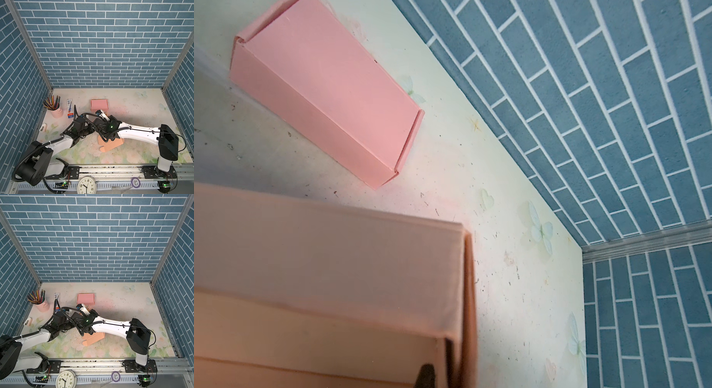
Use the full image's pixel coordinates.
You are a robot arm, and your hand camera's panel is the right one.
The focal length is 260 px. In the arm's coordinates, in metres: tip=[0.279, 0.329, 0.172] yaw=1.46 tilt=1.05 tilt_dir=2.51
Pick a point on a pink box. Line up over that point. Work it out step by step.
Pink box: at (325, 91)
Going straight down, the gripper lands at: (305, 359)
Gap right in the picture ≈ -0.033 m, ignoring height (the point only appears right of the landing spot because of the viewpoint)
Gap up in the picture ≈ 0.204 m
Picture right, in the arm's axes = (cos(yaw), sin(yaw)) = (cos(1.46), sin(1.46)) = (0.111, 0.994)
Picture up, in the arm's axes = (-sin(yaw), cos(yaw)) = (-0.994, 0.111)
Move = gap right × picture right + gap up × picture up = -0.033 × (0.111, 0.994) + 0.204 × (-0.994, 0.111) = (-0.206, -0.010) m
Target = tip + move = (0.279, 0.329) + (-0.206, -0.010) = (0.073, 0.319) m
Distance to move = √((-0.206)² + (-0.010)²) = 0.206 m
Lined up before moving (within 0.02 m)? 0.206 ≥ 0.02, so no
